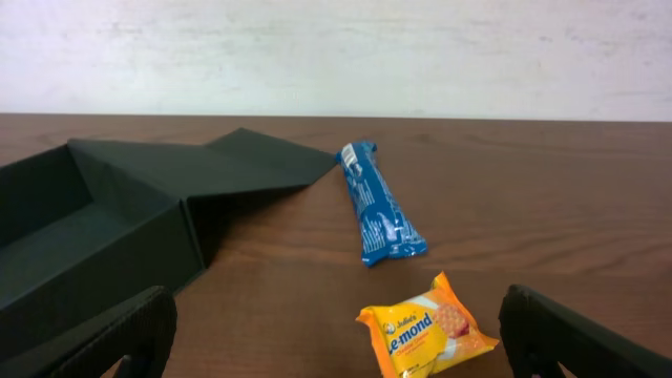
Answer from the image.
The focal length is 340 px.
If the gripper pushed the yellow snack pack sideways away from itself, which way would the yellow snack pack slide, left or right, from the camera's view?
Answer:
right
In a NumPy image array indexed as img[row, col] with row 0 at the top, is the row index of the yellow snack pack smaller than that of the packet near <393, 240>?
Answer:
no
With a dark bar growing down from the image's top, would the yellow snack pack stay uncovered longer than the packet near <393, 240>?
Answer:
yes
